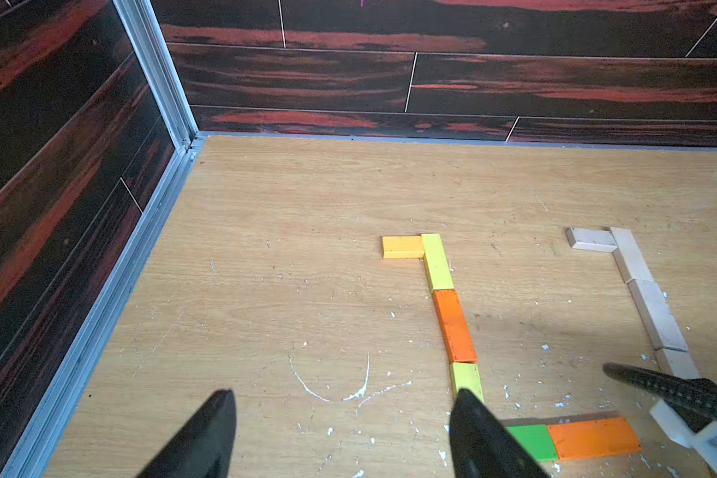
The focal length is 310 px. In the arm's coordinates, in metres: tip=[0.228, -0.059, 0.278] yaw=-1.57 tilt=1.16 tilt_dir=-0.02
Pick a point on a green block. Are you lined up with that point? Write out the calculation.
Green block: pixel (532, 436)
Going straight down, the gripper lands at: (327, 474)
Error right in the image ≈ 0.214 m
Error up in the image ≈ 0.028 m
Image right, in the arm's axes = (cos(yaw), sin(yaw)) = (cos(-1.57), sin(-1.57)) = (0.001, -1.000)
Image up, in the arm's axes = (-sin(yaw), cos(yaw)) = (1.000, 0.001)
Move = error right × image right + error up × image up = 0.214 × (0.001, -1.000) + 0.028 × (1.000, 0.001) = (0.028, -0.214) m
Goal = tip + move = (0.228, -0.059) + (0.028, -0.214) = (0.256, -0.273) m
Length of the move = √(0.028² + (-0.214)²) = 0.216 m
Lined up (within 0.02 m)? 0.216 ≥ 0.02, so no
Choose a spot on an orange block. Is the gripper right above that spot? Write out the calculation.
Orange block: pixel (455, 332)
Going straight down, the gripper lands at: (327, 474)
Error right in the image ≈ 0.155 m
Error up in the image ≈ 0.129 m
Image right, in the arm's axes = (cos(yaw), sin(yaw)) = (cos(-1.57), sin(-1.57)) = (0.001, -1.000)
Image up, in the arm's axes = (-sin(yaw), cos(yaw)) = (1.000, 0.001)
Move = error right × image right + error up × image up = 0.155 × (0.001, -1.000) + 0.129 × (1.000, 0.001) = (0.129, -0.155) m
Goal = tip + move = (0.228, -0.059) + (0.129, -0.155) = (0.357, -0.214) m
Length of the move = √(0.129² + (-0.155)²) = 0.202 m
Lined up (within 0.02 m)? 0.202 ≥ 0.02, so no
